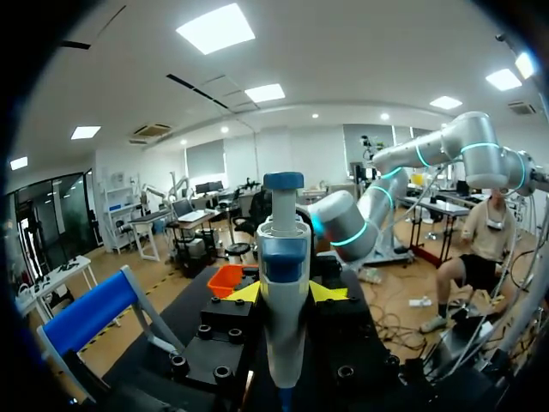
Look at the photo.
**Question:** what depth is the spot at pixel (338, 69) at
Use metres. Just the number.
**Answer:** 1.85

**Question:** Compute the depth of the spot at pixel (180, 90) in camera coordinates. Use metres. Just the number.
**Answer:** 1.87

**Question:** Would you say the spot at pixel (192, 121) sits under 7.2 metres away from the camera? Write 1 for yes and 0 for no.
**Answer:** 1

**Question:** Does the spot at pixel (274, 94) lie farther from the camera than the spot at pixel (302, 79)? Write 1 for yes and 0 for no.
**Answer:** 1

**Question:** Depth estimate for the spot at pixel (390, 234), please. Use metres. Just the number.
**Answer:** 2.13

**Question:** What depth would a depth sensor at the camera report for the spot at pixel (144, 220) in metres? Just the number.
**Answer:** 2.45

**Question:** Now find how far the spot at pixel (390, 234) is from the spot at pixel (144, 220). Use metres. Just the number.
**Answer:** 3.82

